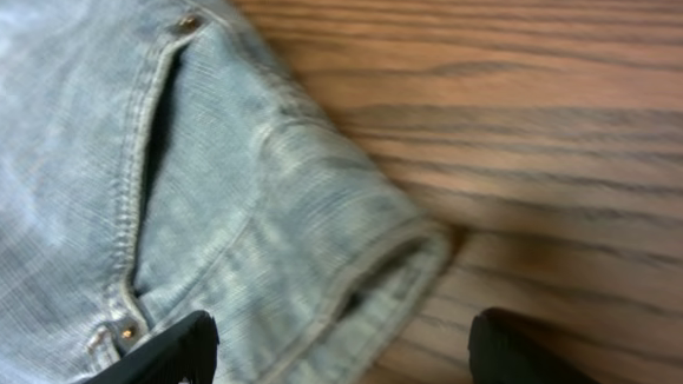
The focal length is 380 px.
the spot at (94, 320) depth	14 cm
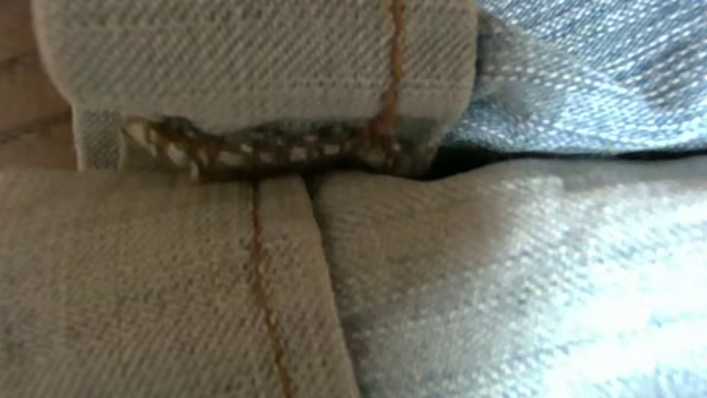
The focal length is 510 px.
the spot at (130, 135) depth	6 cm
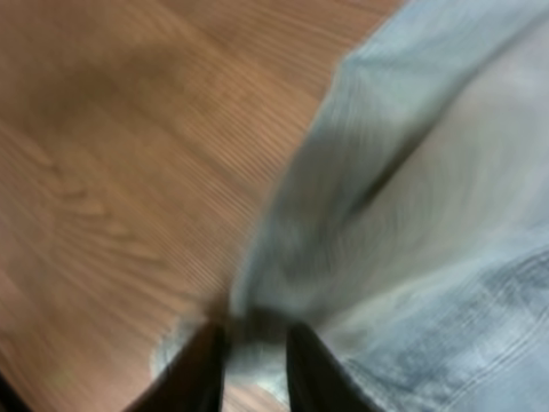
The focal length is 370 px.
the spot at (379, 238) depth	24 cm
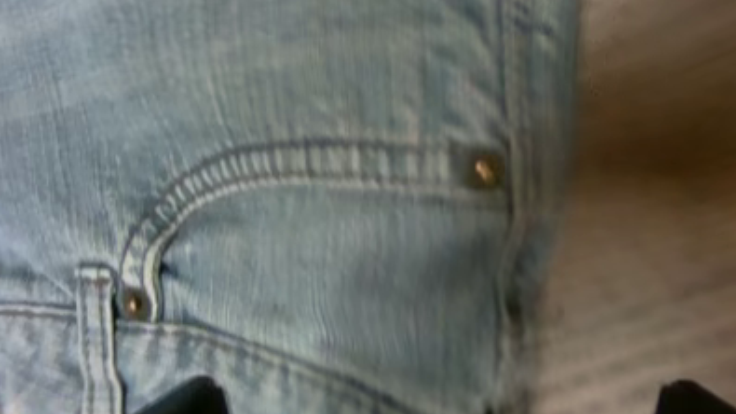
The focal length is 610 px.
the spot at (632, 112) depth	13 cm
